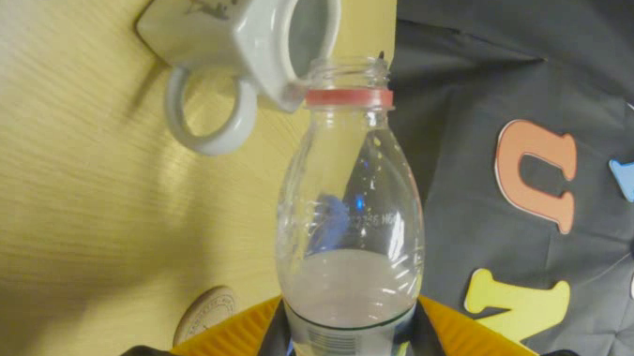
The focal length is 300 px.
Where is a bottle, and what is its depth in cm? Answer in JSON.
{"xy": [350, 216], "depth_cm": 9.6}
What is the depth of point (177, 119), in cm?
8.6
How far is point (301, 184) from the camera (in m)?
0.099
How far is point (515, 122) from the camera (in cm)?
80.9
